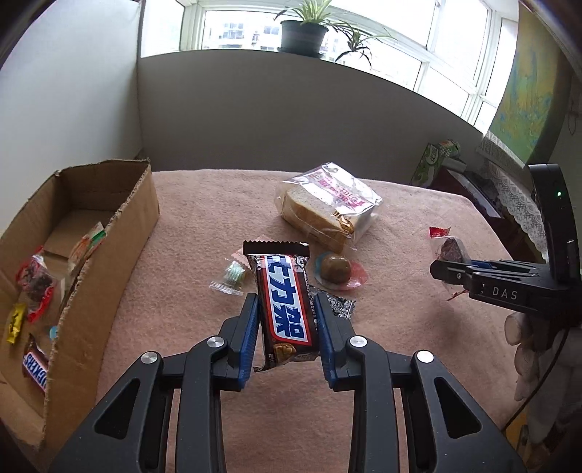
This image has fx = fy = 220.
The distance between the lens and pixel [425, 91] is 1206 mm.
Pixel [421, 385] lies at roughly 50 mm from the camera.
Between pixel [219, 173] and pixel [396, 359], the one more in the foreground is pixel [396, 359].
